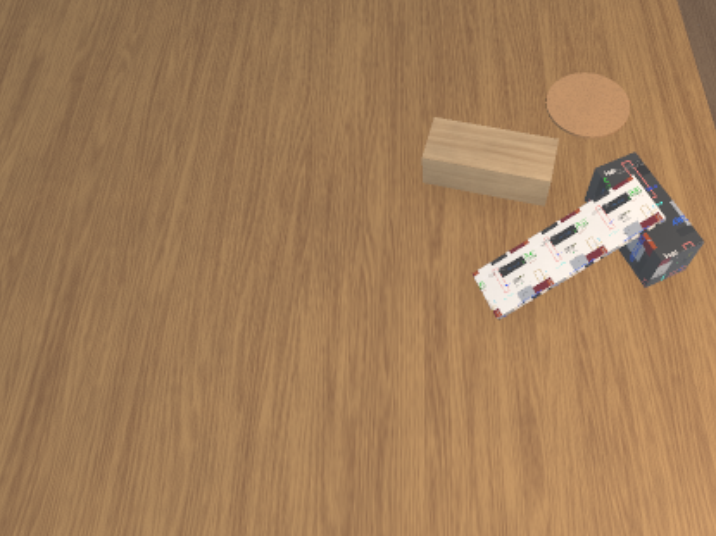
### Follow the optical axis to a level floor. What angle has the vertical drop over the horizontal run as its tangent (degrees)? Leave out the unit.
63

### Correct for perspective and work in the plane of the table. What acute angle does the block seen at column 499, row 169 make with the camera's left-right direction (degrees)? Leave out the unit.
17

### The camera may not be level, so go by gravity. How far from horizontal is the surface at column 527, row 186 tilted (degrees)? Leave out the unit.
89

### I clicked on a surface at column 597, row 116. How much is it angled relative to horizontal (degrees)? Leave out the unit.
0

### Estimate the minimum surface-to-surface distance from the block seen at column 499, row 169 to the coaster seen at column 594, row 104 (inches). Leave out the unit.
1.9

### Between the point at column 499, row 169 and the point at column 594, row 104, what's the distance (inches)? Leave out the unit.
7.0

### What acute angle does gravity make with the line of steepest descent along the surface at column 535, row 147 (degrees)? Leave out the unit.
90

